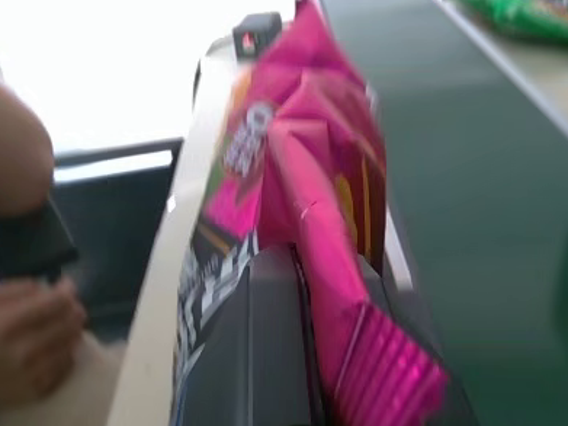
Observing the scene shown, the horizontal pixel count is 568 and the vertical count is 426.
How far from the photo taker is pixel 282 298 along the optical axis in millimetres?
71

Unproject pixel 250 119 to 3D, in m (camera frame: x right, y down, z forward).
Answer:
(-0.009, -0.023, 0.140)

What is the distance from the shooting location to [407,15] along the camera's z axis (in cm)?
37.2

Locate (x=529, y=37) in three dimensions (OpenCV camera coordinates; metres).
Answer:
(0.209, -0.151, 0.493)

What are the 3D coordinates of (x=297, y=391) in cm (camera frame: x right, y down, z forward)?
(0.1, 1.9, 6.0)

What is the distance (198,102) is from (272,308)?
0.485m

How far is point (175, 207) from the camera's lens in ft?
1.286

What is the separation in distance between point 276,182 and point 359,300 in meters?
0.040

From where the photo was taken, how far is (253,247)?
0.100 metres

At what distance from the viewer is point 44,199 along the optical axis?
0.593m

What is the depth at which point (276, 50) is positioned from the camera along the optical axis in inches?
6.33

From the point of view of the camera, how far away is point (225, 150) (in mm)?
140

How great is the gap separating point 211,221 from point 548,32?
0.433m

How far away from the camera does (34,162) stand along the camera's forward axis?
54.5 cm

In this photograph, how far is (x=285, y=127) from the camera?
11.2 centimetres
